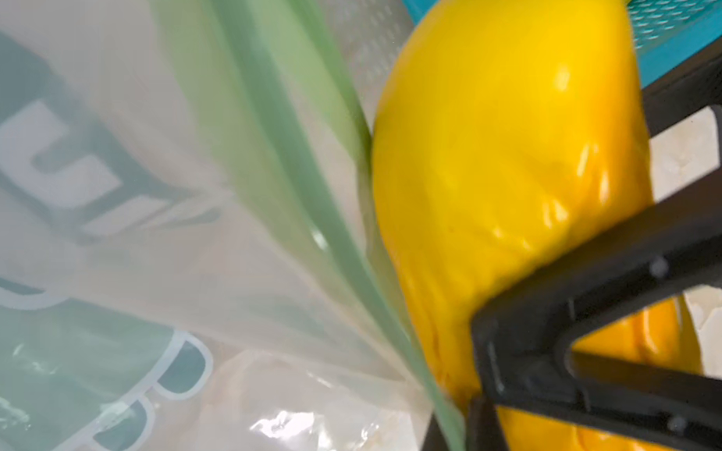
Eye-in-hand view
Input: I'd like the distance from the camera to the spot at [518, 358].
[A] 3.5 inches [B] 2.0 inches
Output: A
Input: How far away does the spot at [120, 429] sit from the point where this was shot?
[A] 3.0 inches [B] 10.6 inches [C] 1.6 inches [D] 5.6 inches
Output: B
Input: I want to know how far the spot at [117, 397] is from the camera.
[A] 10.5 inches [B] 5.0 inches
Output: A
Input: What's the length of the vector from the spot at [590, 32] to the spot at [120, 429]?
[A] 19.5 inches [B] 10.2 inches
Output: B
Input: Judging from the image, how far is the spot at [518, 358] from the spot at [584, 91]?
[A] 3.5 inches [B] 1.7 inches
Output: B
